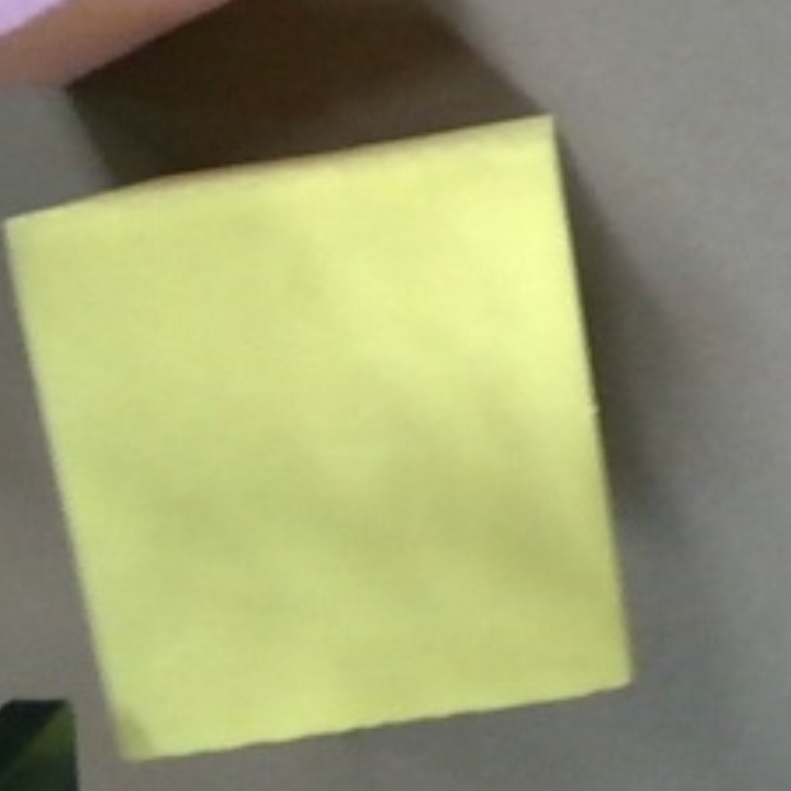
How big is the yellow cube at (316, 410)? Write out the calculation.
Actual span ≈ 6.2 cm
Edges: (277, 163), (367, 730)
Apparent span = sqrt((367 - 277)^2 + (730 - 163)^2) = 574 px
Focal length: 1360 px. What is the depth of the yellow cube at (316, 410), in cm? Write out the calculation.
Depth = focal length * actual span / apparent span = 1360 * 6.2 / 574 = 14.7 cm
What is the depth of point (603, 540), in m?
0.144
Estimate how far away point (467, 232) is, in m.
0.140
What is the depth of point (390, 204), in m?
0.140
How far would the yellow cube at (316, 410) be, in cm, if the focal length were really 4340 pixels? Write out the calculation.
Depth = focal length * actual span / apparent span = 4340 * 6.2 / 574 = 46.9 cm
